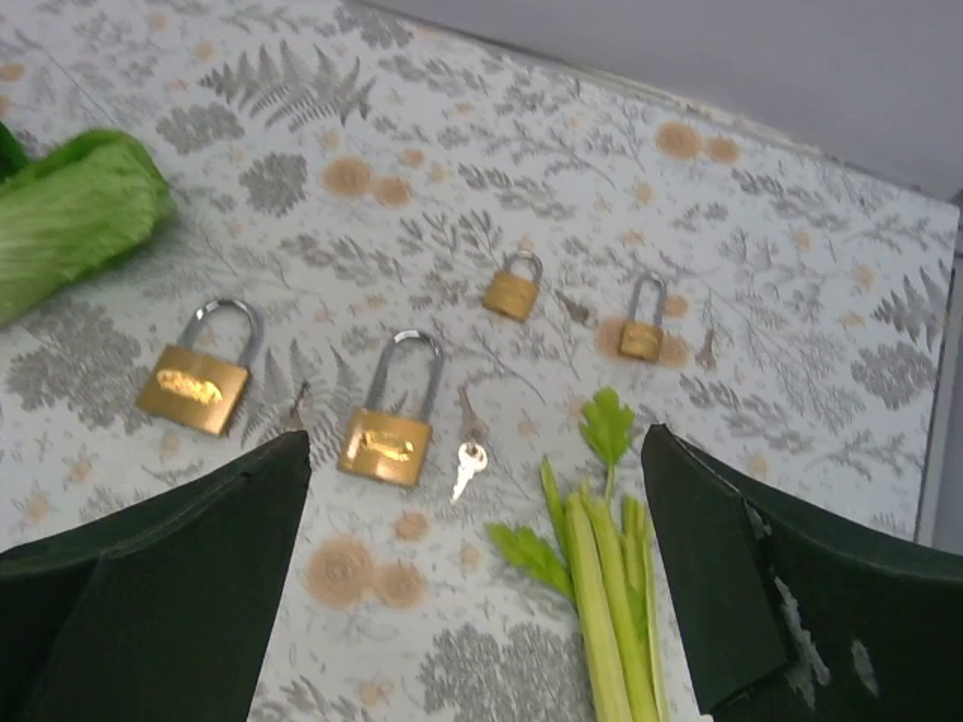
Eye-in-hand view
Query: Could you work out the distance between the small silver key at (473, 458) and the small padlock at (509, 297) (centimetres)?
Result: 12.6 centimetres
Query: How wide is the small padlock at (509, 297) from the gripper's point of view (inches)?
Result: 1.4 inches
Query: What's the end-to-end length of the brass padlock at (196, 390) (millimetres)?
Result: 103 millimetres
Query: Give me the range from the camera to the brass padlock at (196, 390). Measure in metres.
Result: 0.417 metres
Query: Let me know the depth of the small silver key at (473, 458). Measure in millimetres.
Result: 425 millimetres
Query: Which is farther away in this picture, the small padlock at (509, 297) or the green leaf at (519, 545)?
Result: the small padlock
